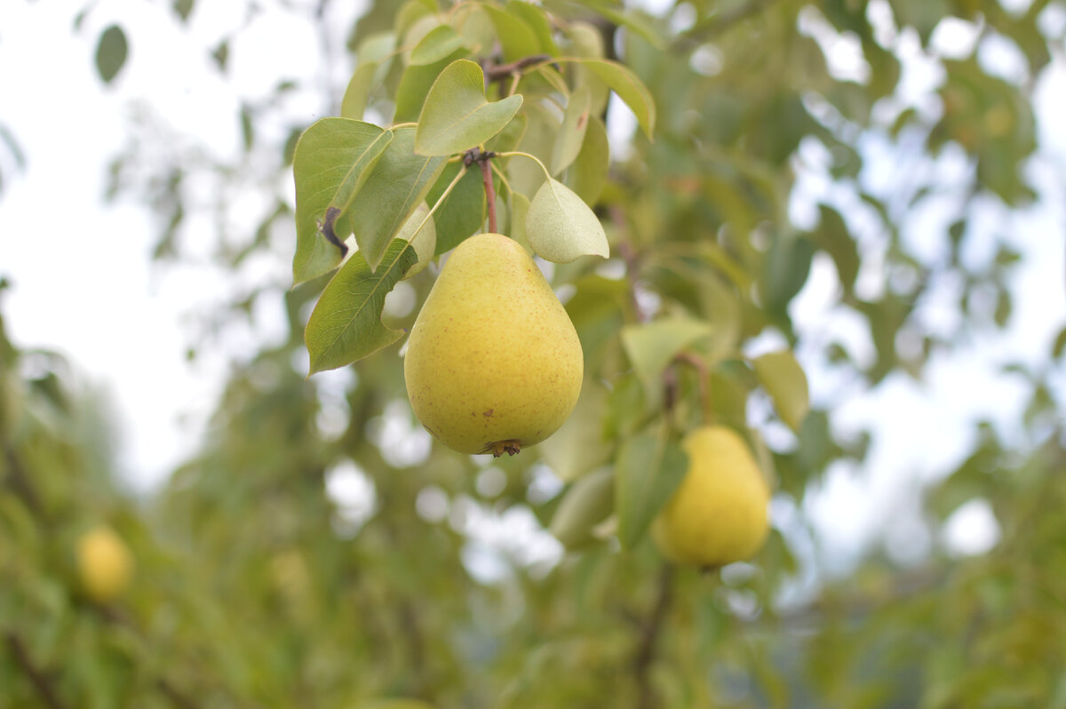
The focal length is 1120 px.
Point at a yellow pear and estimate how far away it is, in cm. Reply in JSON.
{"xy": [491, 351], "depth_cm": 41.6}
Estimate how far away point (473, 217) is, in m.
0.489
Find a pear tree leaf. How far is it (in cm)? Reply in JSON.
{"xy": [330, 187], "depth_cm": 42.7}
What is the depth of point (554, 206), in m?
0.427
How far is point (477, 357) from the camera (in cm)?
41.5
